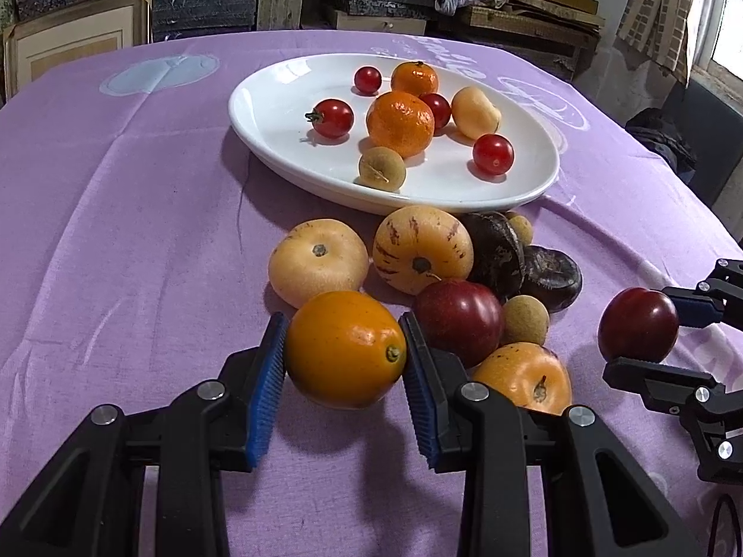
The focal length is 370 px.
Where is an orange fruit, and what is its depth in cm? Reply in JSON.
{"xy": [345, 347], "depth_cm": 9.7}
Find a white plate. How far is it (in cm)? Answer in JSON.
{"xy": [283, 122], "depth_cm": 28.1}
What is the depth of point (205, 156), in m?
0.258
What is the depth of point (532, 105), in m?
0.429
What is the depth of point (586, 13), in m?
1.147
